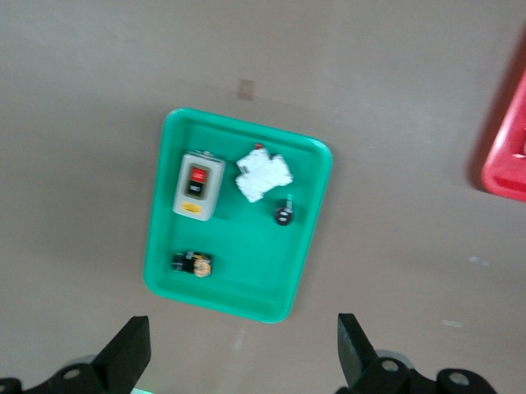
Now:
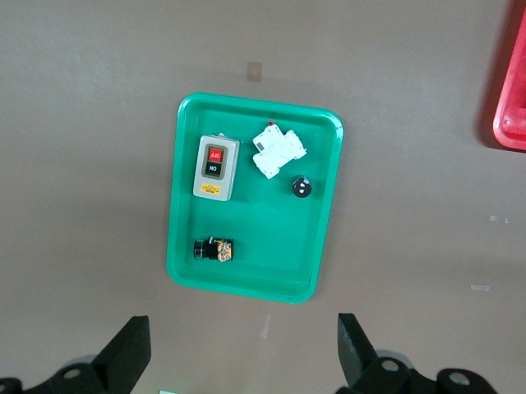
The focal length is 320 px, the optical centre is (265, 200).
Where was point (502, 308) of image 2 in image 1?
[471, 344]
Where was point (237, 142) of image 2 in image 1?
[222, 163]
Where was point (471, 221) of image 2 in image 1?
[451, 260]
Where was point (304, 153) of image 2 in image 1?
[290, 180]
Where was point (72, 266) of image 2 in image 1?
[51, 264]
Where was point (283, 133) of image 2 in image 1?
[270, 157]
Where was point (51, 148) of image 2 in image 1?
[33, 147]
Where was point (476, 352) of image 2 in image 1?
hidden
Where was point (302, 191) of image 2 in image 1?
[283, 219]
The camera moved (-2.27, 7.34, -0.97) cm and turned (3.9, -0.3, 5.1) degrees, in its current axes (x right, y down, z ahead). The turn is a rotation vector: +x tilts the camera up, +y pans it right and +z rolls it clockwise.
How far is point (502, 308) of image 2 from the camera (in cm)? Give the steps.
Match in image 1: (471, 344)
Lens distortion: small
Corrected for the turn = (471, 344) rotated by (-3.9, 0.3, -5.1) degrees = (493, 352)
Shift in y = 352 - 308 = 44 px
Pixels from centre = 352 - 200 = 152 px
Depth = (focal length * move down - pixels from centre * move ahead) / shift = (320 * 7.34 - 152 * (-0.97)) / 44 = (2348.8 - (-147.44)) / 44 = 2496.24 / 44 = 56.7 cm
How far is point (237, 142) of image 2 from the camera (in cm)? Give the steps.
Match in image 1: (222, 163)
Lens distortion: small
Corrected for the turn = (222, 163) rotated by (-3.9, 0.3, -5.1) degrees = (222, 189)
Shift in y = 189 - 142 = 47 px
Pixels from centre = 189 - 200 = -11 px
Depth = (focal length * move down - pixels from centre * move ahead) / shift = (320 * 7.34 - (-11) * (-0.97)) / 47 = (2348.8 - 10.67) / 47 = 2338.13 / 47 = 49.7 cm
